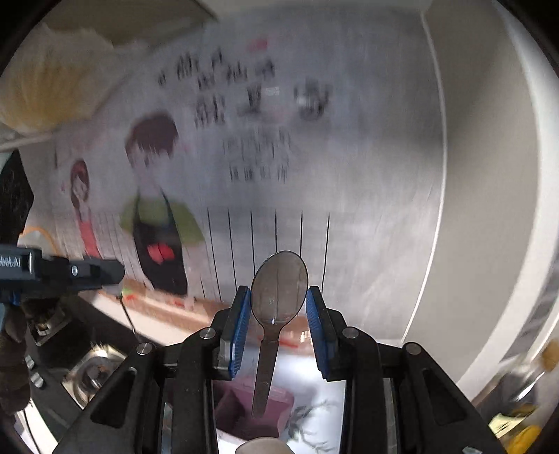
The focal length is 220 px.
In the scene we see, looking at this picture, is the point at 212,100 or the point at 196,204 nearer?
the point at 212,100

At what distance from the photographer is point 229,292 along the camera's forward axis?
415 millimetres

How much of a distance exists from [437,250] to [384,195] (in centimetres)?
13.0

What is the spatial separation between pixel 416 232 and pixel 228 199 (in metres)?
0.311

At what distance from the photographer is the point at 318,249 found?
340 mm

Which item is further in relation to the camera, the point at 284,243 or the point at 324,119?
the point at 284,243

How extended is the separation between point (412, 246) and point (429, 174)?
11.8 centimetres

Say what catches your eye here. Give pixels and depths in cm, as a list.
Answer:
- purple utensil holder (245, 412): 25.3 cm

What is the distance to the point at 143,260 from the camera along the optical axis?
45.8 cm

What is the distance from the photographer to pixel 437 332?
9.11 inches

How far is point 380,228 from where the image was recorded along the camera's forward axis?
0.998 feet

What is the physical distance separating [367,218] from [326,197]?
0.230 ft

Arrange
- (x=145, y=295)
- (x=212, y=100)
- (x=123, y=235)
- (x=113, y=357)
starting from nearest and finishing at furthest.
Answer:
(x=212, y=100), (x=113, y=357), (x=123, y=235), (x=145, y=295)

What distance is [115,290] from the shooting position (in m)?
0.120

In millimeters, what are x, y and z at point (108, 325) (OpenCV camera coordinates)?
(-500, 259, 446)

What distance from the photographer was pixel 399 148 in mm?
257

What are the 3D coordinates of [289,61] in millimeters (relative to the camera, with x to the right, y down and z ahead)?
(17, -267, 247)

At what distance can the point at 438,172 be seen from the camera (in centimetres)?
25.0
